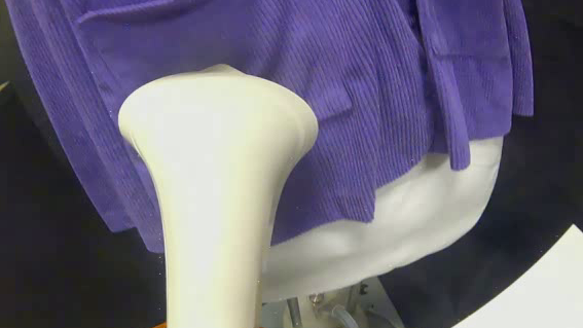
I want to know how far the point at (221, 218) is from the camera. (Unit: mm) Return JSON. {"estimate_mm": 118}
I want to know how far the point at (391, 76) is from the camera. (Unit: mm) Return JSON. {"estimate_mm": 213}
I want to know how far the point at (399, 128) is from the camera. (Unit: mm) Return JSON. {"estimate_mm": 231}
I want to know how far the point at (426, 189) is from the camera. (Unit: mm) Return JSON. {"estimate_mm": 285}
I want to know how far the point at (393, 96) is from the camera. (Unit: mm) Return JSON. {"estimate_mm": 219}
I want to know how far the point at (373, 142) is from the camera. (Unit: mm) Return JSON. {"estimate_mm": 226}
